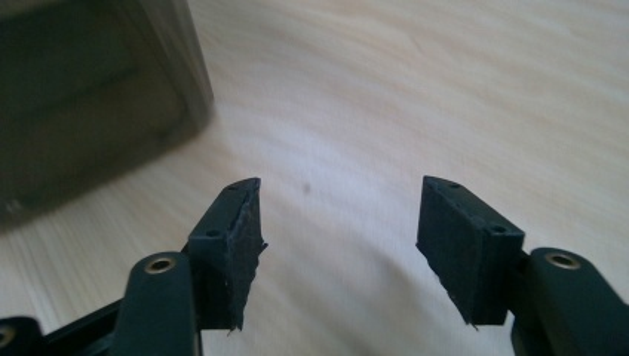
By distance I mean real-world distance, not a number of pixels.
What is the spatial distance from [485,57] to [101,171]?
205mm

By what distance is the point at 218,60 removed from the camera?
0.613 feet

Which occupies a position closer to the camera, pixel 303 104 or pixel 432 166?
pixel 432 166

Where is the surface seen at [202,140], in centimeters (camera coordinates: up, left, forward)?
(1.8, 5.3, 15.4)

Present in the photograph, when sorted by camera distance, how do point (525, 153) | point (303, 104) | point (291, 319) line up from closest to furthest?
point (291, 319), point (525, 153), point (303, 104)

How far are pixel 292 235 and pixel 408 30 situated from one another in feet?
0.480

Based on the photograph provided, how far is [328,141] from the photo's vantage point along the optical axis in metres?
0.149

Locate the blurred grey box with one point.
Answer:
(91, 104)

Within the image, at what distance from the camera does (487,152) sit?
0.140m

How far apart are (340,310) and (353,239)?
2.6 centimetres

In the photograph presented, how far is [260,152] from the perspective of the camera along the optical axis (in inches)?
5.82

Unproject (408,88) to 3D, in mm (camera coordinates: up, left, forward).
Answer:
(46, -49, 166)

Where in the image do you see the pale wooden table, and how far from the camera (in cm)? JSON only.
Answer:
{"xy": [447, 97], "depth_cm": 16.1}

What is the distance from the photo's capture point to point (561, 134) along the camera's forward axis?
14.3 cm

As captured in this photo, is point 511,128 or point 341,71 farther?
point 341,71

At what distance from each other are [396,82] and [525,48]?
0.079m

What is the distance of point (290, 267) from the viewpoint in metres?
0.117

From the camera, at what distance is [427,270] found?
0.114 meters

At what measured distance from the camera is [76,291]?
0.388 ft
